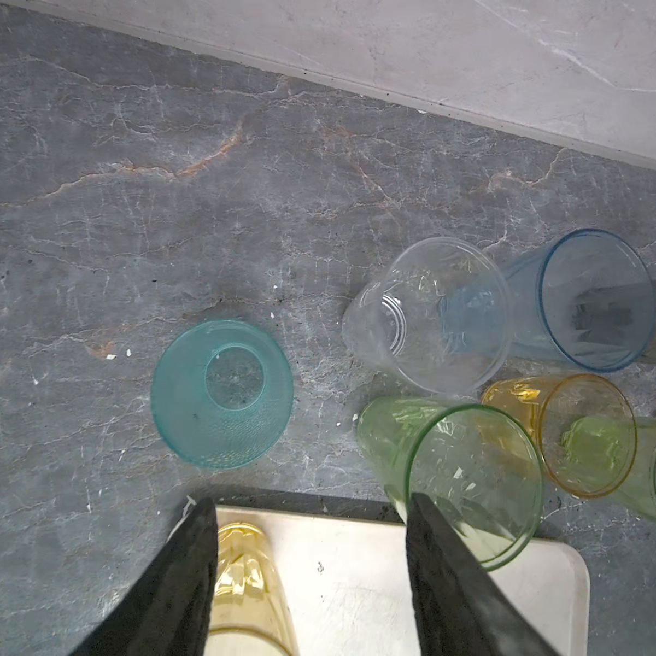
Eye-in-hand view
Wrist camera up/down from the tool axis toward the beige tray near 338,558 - down
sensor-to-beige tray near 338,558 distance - 31.6 cm
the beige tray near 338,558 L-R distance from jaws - right: 2.1 cm
